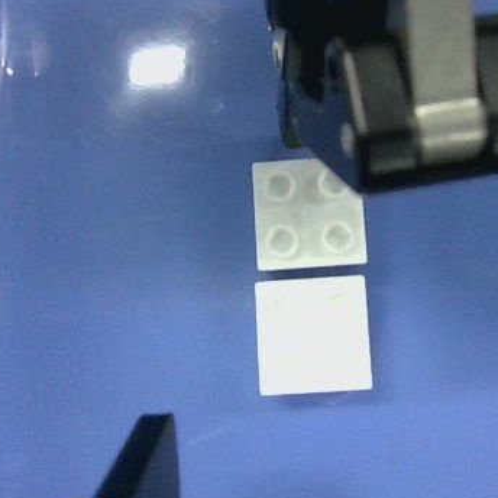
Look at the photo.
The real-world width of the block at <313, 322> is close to 3.1 cm.
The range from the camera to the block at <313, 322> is 19.3 cm.
